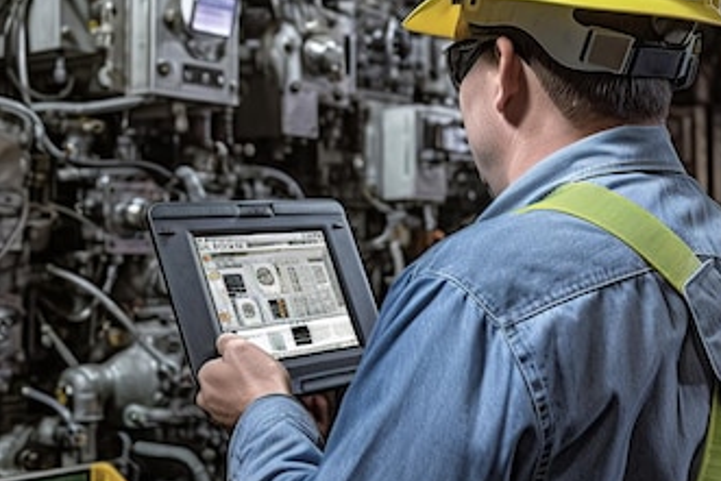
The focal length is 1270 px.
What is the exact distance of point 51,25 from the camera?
3274 millimetres

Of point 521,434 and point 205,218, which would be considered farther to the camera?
point 205,218

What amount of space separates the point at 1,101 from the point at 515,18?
1950 millimetres

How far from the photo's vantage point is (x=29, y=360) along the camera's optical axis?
10.9 feet

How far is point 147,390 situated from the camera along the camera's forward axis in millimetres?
3190

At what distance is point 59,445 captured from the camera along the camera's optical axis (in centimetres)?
312

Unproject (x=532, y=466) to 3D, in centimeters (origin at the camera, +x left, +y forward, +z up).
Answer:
(-15, 107, -19)

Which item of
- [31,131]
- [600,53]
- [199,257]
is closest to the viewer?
[600,53]

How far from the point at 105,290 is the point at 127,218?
0.64 ft

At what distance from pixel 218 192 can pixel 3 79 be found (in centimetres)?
67

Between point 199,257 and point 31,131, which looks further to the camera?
point 31,131

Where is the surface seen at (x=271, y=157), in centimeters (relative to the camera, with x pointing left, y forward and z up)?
(29, 406, 27)

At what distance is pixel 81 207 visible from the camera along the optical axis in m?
3.23

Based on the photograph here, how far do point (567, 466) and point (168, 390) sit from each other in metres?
2.25

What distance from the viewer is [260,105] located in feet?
12.4

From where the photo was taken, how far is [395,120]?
4.19 meters

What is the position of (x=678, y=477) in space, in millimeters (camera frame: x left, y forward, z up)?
(-288, 1155, -215)

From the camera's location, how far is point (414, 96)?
4.61 m

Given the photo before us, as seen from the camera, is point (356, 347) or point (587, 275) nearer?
point (587, 275)

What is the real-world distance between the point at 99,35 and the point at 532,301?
7.83 ft

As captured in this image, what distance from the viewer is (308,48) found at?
12.4ft

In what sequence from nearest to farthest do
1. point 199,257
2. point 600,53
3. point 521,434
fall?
point 521,434, point 600,53, point 199,257

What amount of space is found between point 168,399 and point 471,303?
89.2 inches
